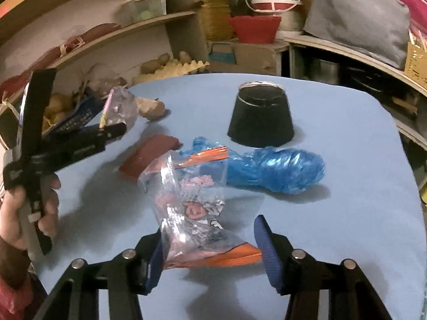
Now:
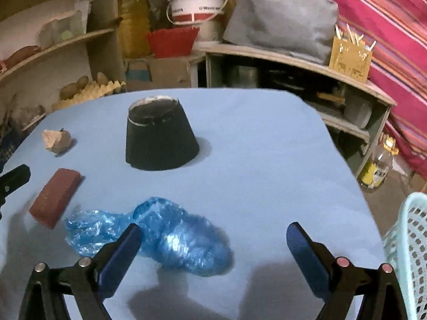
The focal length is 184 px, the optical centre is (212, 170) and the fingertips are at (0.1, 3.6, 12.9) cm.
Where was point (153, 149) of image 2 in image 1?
[259, 128]
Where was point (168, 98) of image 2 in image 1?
[272, 85]
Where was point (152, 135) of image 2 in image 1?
[258, 116]
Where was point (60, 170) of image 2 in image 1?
[156, 135]
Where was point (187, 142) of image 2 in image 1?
[287, 127]
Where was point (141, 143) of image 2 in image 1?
[247, 121]
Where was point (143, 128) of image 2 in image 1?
[253, 108]
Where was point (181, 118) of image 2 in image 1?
[284, 104]
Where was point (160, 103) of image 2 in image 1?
[266, 88]
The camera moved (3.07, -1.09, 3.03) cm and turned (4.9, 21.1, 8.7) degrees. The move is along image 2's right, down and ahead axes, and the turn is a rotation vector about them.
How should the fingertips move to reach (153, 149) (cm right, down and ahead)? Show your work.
Match in image 1: (259, 128)
Lens distortion: too large to triangulate
Estimated depth ~ 19.0 cm
Right of the camera ~ -6.4 cm
Down from the camera ~ -2.3 cm
Offset = (right, down, depth) - fingertips = (-6.4, -2.3, 19.0) - (0.1, 3.6, 12.9) = (-6.5, -5.9, 6.1) cm
Between the fingers? no
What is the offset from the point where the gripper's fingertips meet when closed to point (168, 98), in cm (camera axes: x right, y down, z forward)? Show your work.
Match in image 1: (272, 85)
Lens distortion: too large to triangulate
Estimated depth ~ 18.8 cm
Right of the camera ~ -4.9 cm
Down from the camera ~ -8.0 cm
Offset = (right, down, depth) - fingertips = (-4.9, -8.0, 18.8) - (0.1, 3.6, 12.9) = (-5.0, -11.6, 5.9) cm
Between the fingers? no
